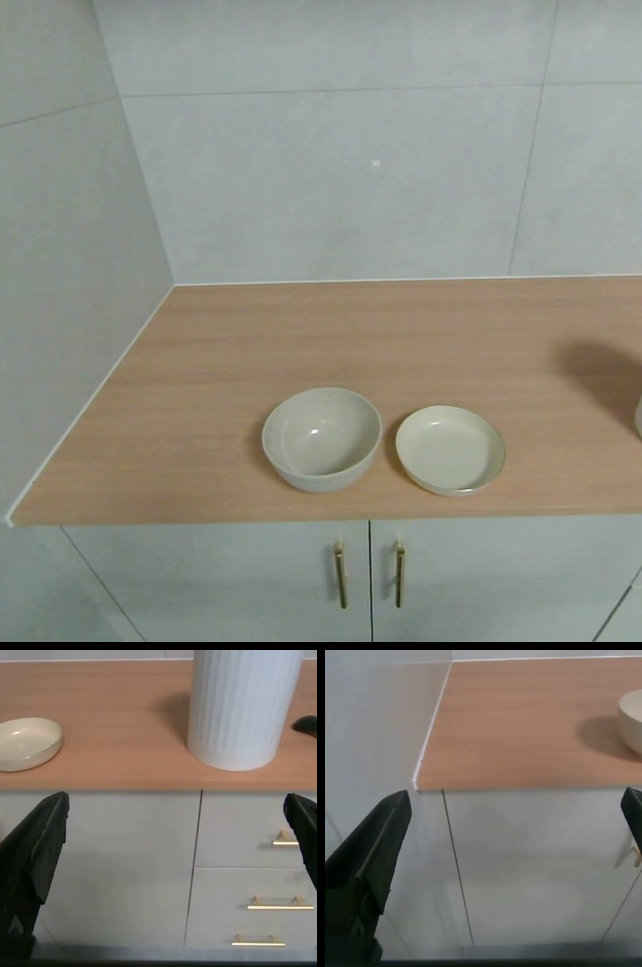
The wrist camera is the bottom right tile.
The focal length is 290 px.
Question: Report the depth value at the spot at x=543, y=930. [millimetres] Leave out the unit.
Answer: 720

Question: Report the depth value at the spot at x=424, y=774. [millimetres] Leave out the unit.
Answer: 397

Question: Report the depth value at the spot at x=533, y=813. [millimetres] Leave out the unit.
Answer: 424

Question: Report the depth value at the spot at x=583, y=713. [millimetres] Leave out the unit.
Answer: 518

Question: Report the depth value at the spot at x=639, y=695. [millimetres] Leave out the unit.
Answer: 450

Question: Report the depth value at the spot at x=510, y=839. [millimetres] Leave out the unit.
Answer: 466

